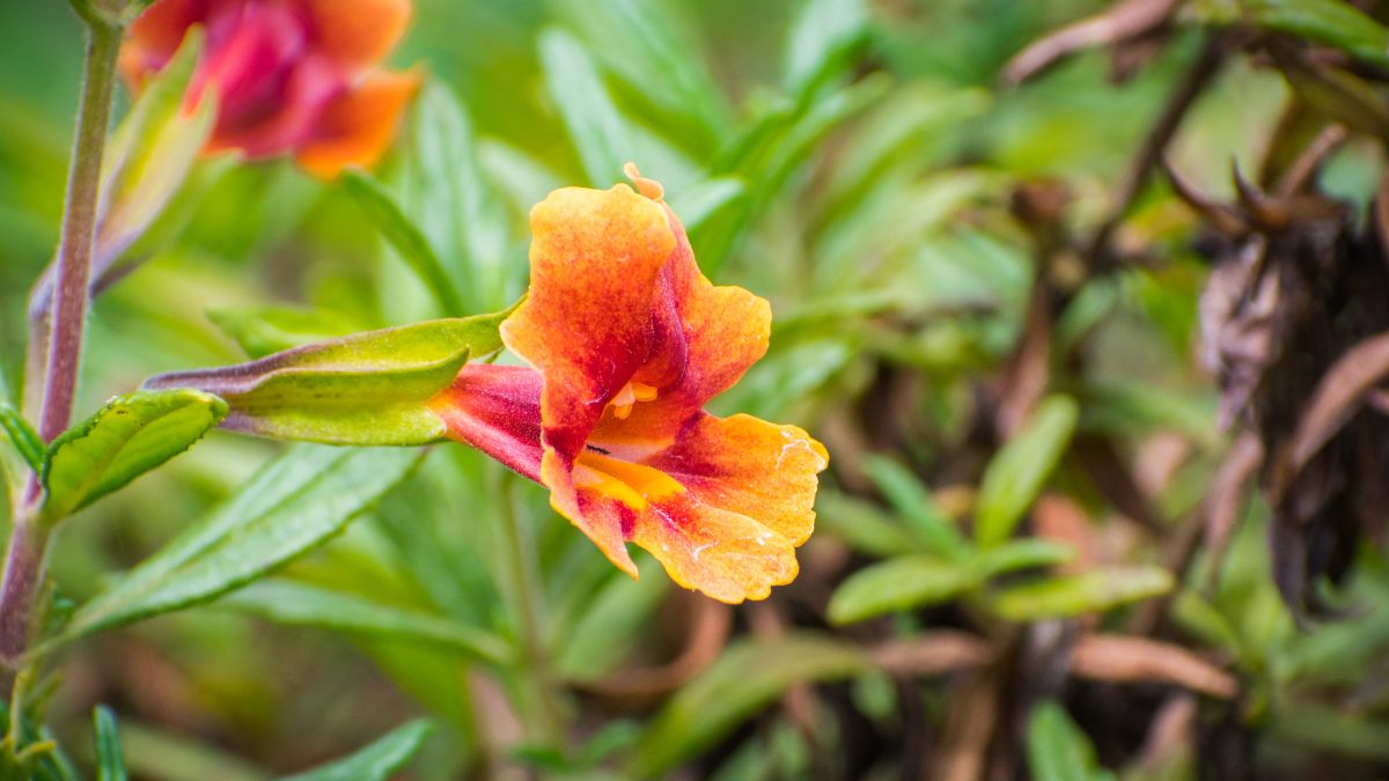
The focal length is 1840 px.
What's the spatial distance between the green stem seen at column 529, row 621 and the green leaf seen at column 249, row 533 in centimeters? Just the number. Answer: 3.6
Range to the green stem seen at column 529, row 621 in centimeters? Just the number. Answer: 15.2
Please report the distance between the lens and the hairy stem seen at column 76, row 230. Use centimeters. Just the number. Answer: 10.9
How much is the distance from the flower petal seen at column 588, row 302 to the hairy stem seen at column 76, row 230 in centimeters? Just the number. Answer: 3.2
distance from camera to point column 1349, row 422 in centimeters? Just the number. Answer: 13.8
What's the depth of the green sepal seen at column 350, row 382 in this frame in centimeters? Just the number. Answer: 10.6
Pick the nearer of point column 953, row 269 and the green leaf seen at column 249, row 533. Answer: green leaf seen at column 249, row 533
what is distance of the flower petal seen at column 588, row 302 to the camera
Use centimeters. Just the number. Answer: 10.1
